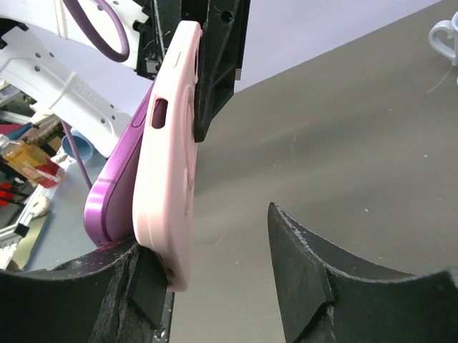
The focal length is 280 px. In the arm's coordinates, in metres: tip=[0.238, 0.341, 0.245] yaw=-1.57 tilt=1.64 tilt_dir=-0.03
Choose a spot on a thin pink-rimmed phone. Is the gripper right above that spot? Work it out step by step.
Thin pink-rimmed phone: at (166, 171)
Going straight down, the gripper lands at: (221, 211)
Offset right in the image ≈ 0.007 m (measured in the arm's xy plane; from this camera angle, the point appears left of the landing spot)
Offset up in the image ≈ -0.024 m (measured in the arm's xy plane; from this camera angle, the point appears above the landing spot)
Image right, in the arm's axes = (cos(yaw), sin(yaw)) = (cos(-1.57), sin(-1.57)) = (0.001, -1.000)
Image up, in the arm's axes = (-sin(yaw), cos(yaw)) = (1.000, 0.001)
Move = offset right × image right + offset up × image up = 0.007 × (0.001, -1.000) + (-0.024) × (1.000, 0.001) = (-0.024, -0.007) m
Goal = tip + move = (0.238, 0.341) + (-0.024, -0.007) = (0.214, 0.334) m
Distance to move = √((-0.024)² + (-0.007)²) = 0.025 m
Lined up (within 0.02 m)? 0.025 ≥ 0.02, so no
